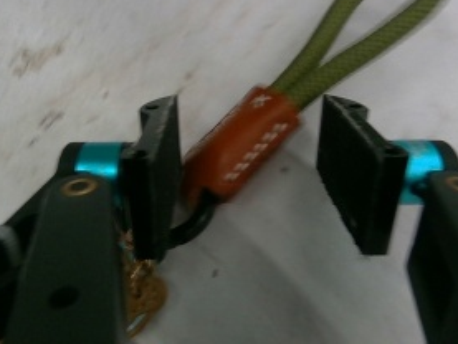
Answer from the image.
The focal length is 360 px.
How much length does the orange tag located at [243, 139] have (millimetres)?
40 mm
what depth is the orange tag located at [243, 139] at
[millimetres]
101 mm
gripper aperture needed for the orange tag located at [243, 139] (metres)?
0.016 m
